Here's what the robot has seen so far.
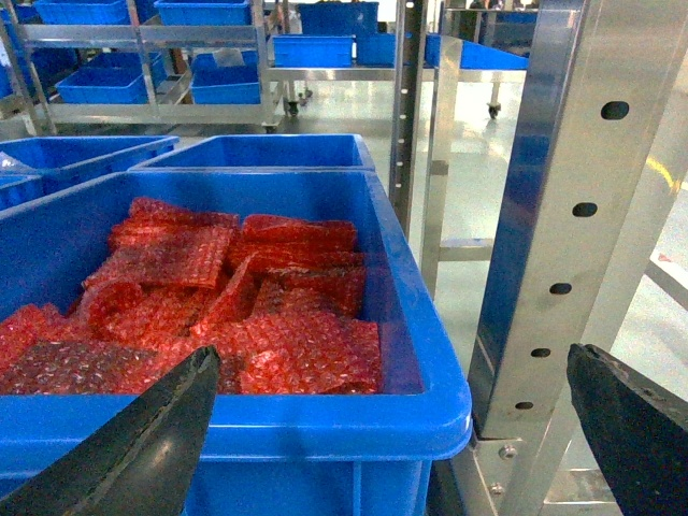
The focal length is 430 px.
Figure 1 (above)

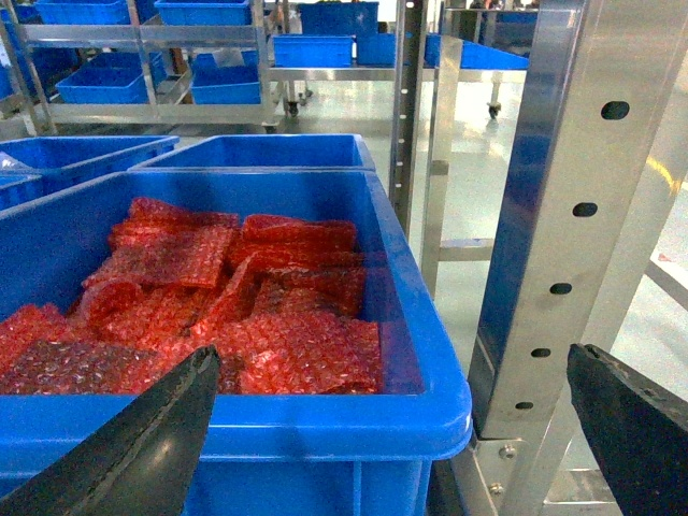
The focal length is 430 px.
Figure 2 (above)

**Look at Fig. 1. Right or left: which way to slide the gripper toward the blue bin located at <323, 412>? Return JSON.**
{"result": "left"}

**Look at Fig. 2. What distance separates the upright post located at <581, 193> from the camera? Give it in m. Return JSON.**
{"result_m": 0.216}

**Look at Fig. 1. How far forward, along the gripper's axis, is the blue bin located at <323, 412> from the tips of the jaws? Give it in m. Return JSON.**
{"result_m": 0.027}

